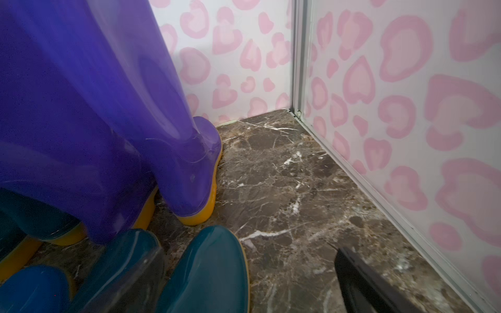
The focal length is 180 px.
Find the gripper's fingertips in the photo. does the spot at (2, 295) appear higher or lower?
Lower.

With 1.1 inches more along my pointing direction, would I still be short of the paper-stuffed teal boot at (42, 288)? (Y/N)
Y.

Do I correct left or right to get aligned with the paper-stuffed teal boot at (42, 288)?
left

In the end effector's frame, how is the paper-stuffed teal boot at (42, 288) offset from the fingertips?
8.4 inches to the left, 4.2 inches down and 1.6 inches forward.

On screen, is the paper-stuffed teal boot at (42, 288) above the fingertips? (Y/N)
N.

